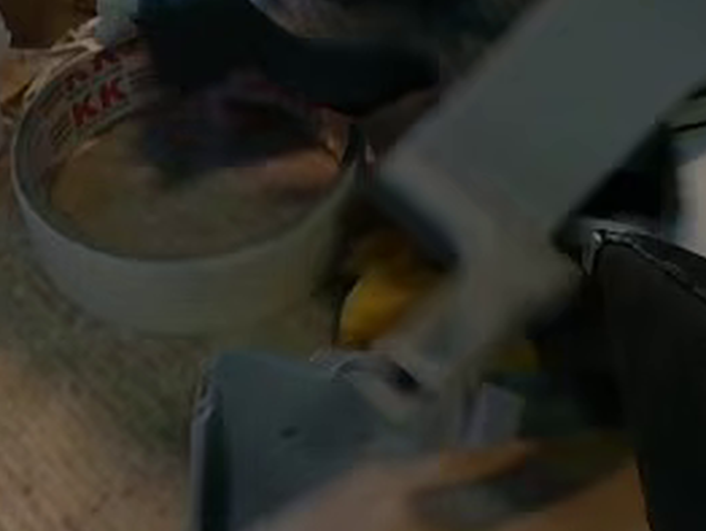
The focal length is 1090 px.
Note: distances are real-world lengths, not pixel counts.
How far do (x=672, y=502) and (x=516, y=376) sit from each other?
66mm

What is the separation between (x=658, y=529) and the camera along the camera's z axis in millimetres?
102

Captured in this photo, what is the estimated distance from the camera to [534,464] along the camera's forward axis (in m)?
0.154

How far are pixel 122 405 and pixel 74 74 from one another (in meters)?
0.092

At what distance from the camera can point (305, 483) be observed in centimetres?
17.3

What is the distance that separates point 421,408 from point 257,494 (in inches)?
1.16

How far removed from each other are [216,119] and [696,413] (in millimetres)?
196

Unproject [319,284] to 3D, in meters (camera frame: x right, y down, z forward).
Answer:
(-0.008, 0.004, 0.236)

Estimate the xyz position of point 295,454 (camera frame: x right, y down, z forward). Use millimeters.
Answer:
(-10, 29, 176)

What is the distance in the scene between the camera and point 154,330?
22.6 cm

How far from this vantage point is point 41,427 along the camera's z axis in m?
0.208

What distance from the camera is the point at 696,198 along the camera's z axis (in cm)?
15.8

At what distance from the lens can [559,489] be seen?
15.0 centimetres

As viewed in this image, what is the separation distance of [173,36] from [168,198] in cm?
5.1

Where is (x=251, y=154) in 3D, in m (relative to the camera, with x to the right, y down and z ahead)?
(-0.025, -0.027, 0.265)

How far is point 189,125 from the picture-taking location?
0.273 meters

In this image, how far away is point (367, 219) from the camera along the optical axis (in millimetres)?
238
